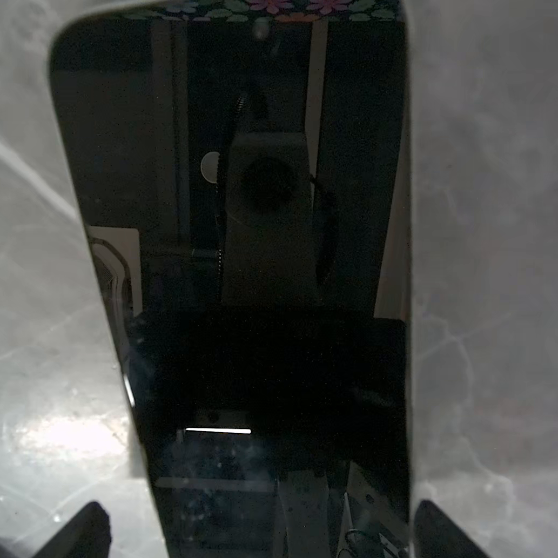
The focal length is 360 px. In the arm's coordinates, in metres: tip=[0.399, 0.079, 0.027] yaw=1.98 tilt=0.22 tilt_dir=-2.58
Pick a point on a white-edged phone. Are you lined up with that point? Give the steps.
White-edged phone: pixel (247, 281)
Spot straight below the gripper: (250, 496)
Error right in the picture ≈ -0.001 m
Error up in the picture ≈ 0.058 m
Picture right, in the arm's axes = (cos(yaw), sin(yaw)) = (cos(1.98), sin(1.98)) = (-0.398, 0.917)
Picture up, in the arm's axes = (-sin(yaw), cos(yaw)) = (-0.917, -0.398)
Move = error right × picture right + error up × picture up = -0.001 × (-0.398, 0.917) + 0.058 × (-0.917, -0.398) = (-0.053, -0.024) m
Target = tip + move = (0.399, 0.079) + (-0.053, -0.024) = (0.346, 0.055) m
Distance to move = √((-0.053)² + (-0.024)²) = 0.058 m
Lined up (within 0.02 m)? 0.058 ≥ 0.02, so no
